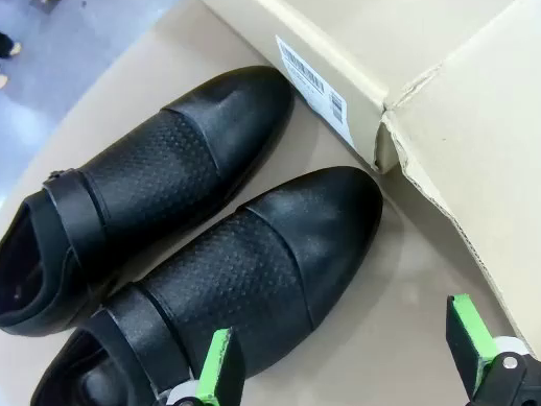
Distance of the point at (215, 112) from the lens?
234 mm
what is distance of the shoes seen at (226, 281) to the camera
201 mm
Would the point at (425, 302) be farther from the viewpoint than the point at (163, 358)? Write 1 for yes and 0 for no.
1
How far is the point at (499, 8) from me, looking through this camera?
230 mm
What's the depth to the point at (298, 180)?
222 mm
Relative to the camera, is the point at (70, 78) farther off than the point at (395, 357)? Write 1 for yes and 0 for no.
1
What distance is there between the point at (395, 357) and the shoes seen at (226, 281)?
122 mm
